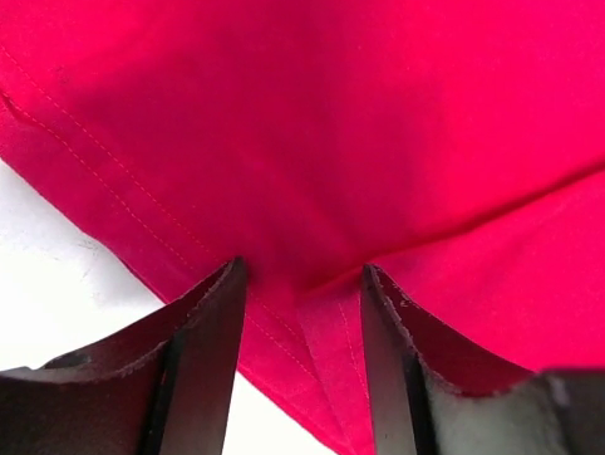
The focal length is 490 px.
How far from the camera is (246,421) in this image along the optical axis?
7.34 inches

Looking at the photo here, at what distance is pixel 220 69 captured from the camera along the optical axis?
12.6 cm

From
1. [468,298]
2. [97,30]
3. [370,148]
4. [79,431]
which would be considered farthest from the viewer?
[468,298]

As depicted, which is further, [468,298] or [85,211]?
[468,298]

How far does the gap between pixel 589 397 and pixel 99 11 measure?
4.92 inches

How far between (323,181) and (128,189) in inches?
2.15

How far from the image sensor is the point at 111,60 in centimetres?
12.2

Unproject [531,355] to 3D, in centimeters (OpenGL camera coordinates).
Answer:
(8.8, -4.9, -18.6)

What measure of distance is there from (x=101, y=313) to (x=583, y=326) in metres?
0.171

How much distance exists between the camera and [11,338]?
0.155m

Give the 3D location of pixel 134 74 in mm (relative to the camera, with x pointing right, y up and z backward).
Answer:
(-42, 38, -124)

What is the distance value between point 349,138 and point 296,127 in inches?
0.61

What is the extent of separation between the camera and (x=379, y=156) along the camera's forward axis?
143mm

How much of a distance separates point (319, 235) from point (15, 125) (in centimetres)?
8.6

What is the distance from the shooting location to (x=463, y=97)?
13.8 centimetres

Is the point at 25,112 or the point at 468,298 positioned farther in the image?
the point at 468,298

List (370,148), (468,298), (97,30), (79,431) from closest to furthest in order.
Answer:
1. (79,431)
2. (97,30)
3. (370,148)
4. (468,298)

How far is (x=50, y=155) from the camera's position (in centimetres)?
13.0

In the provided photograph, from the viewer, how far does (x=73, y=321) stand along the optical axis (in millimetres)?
155

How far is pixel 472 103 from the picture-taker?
0.455 feet

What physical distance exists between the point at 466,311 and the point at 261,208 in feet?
0.270

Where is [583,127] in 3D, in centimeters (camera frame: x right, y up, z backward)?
(8.7, 3.1, -14.7)

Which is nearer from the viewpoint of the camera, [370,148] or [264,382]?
[370,148]
